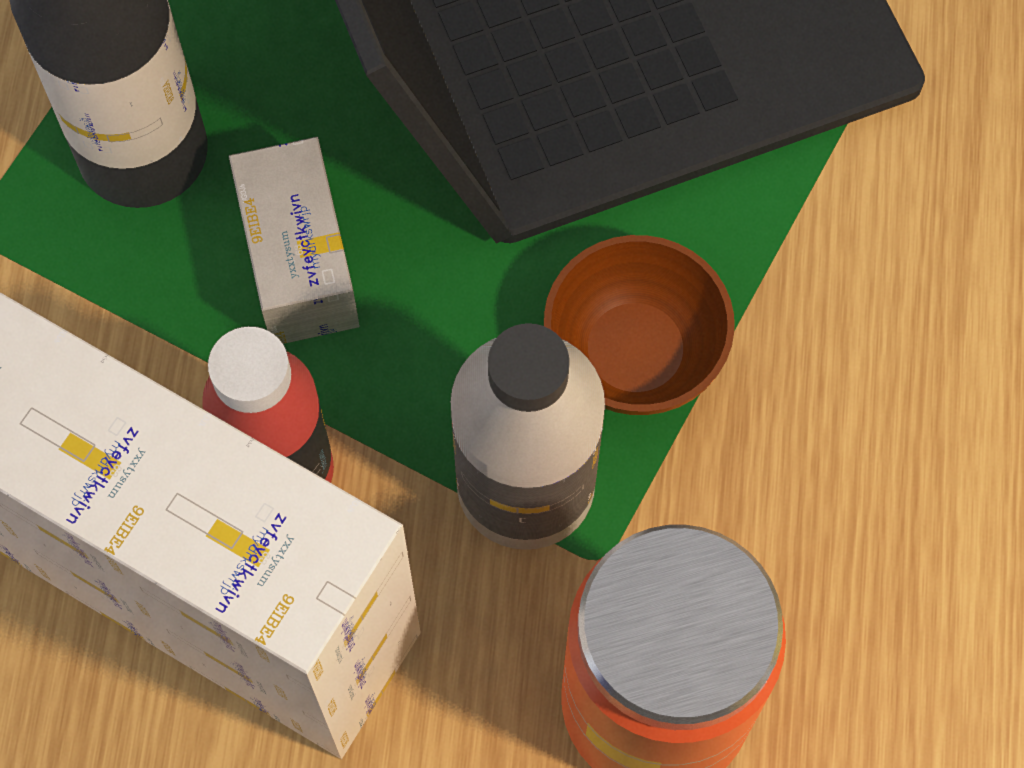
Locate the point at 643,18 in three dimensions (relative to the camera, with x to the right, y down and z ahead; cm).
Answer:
(6.1, -16.9, 97.2)

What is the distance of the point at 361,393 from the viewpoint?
0.920 metres

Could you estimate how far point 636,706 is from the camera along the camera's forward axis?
736 millimetres

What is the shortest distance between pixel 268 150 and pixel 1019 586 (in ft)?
1.222

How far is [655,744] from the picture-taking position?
758 mm

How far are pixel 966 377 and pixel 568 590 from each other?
0.201m

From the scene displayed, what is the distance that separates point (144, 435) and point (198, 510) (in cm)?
3.5

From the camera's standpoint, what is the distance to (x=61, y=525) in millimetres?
734

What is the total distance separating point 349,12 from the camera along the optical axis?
2.505 ft

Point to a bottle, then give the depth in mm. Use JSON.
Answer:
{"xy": [268, 397], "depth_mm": 789}

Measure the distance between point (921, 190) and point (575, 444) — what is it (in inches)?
9.88

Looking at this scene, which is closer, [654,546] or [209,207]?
[654,546]

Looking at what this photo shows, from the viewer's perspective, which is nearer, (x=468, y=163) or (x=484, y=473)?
(x=484, y=473)

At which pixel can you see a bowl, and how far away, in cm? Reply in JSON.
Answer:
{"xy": [644, 321], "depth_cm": 92.8}

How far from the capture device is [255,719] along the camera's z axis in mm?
870

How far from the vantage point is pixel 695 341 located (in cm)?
92.0

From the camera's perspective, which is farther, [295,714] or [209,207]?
[209,207]

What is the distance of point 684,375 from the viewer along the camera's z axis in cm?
91.5

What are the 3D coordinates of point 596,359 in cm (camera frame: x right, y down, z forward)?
(3.7, -1.1, 92.1)
